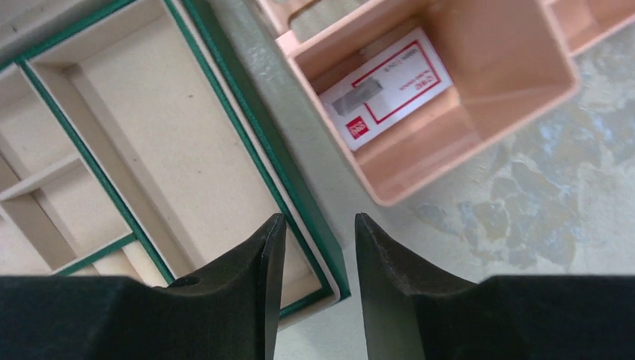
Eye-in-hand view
<question>How far is the surface at (x=378, y=244) from where the picture was taken? Tell me briefly.</question>
<answer>10.1 centimeters or so.</answer>
<question>What distance is the surface at (x=418, y=175) from the camera at? Tell me briefly.</question>
<answer>Close to 12.5 centimeters.</answer>
<question>I'd like to know which is nearer the camera: the surface at (x=326, y=181) or the surface at (x=486, y=130). Tell me briefly.</question>
<answer>Closer: the surface at (x=486, y=130)</answer>
<question>Range to the surface at (x=445, y=226)? Tell me briefly.</question>
<answer>21.4 centimeters.</answer>
